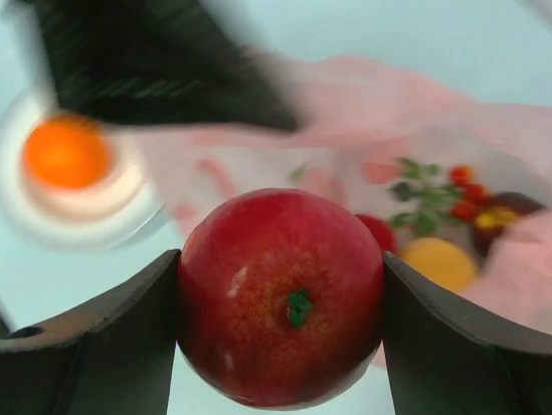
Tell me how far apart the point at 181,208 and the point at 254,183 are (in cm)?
8.6

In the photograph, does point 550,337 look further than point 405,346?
No

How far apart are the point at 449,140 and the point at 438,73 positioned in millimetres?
87

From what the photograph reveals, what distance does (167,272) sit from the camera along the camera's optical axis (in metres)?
0.122

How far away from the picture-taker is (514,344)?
0.207ft

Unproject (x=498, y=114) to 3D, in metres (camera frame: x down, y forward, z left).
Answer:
(-0.109, 0.456, -0.259)

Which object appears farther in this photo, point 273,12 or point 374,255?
point 273,12

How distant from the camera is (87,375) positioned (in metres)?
0.074

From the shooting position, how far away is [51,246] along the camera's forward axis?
43.4 cm

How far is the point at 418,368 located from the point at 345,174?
35.0cm

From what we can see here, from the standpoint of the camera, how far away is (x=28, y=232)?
43.5 cm

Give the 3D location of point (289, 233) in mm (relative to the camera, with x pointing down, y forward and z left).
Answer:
(7, 111, -4)

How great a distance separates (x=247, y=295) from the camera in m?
0.106

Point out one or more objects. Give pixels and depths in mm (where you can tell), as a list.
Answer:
- red apple [281,295]: 106 mm
- dark purple fruit [502,220]

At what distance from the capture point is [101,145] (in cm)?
42.6

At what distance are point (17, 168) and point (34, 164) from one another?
6.2cm

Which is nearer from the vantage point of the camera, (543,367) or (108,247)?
(543,367)

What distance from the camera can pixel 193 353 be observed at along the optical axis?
115 millimetres
